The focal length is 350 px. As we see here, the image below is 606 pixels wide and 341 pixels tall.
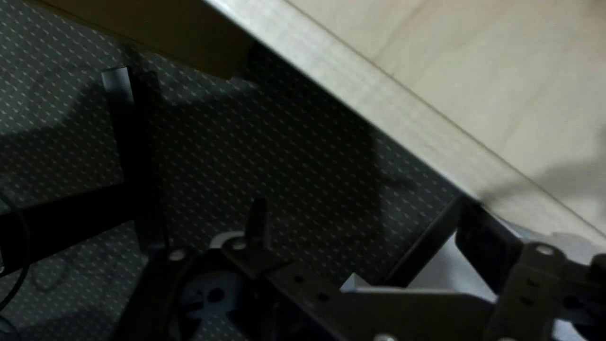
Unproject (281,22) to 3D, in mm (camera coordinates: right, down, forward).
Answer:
(-9, -62, 143)

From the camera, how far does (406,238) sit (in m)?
0.828

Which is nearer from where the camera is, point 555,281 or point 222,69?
point 555,281

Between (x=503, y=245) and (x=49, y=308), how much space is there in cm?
121.2

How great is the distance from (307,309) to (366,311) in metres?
0.013

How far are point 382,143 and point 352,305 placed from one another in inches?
29.67

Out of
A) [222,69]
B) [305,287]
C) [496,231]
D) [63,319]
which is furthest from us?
[63,319]

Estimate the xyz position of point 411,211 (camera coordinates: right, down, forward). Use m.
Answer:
(0.254, 0.093, 0.818)

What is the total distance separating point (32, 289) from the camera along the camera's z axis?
38.43 inches

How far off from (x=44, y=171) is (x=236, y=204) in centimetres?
52.7

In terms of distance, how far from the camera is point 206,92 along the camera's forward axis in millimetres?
838

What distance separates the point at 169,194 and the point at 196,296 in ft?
2.735

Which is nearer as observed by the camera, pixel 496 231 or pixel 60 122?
pixel 496 231

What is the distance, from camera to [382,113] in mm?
146

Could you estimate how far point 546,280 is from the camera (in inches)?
3.60

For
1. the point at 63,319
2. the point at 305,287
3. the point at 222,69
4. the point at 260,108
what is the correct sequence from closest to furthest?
the point at 305,287, the point at 222,69, the point at 260,108, the point at 63,319

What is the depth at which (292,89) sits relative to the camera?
2.675ft

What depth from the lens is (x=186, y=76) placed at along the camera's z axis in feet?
2.747

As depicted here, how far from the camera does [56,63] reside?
0.868 meters

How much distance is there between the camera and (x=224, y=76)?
0.761 meters

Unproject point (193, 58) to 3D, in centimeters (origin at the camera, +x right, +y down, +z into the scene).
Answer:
(-18.9, -19.8, 60.0)

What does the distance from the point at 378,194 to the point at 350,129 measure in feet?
0.551

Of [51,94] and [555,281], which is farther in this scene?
[51,94]
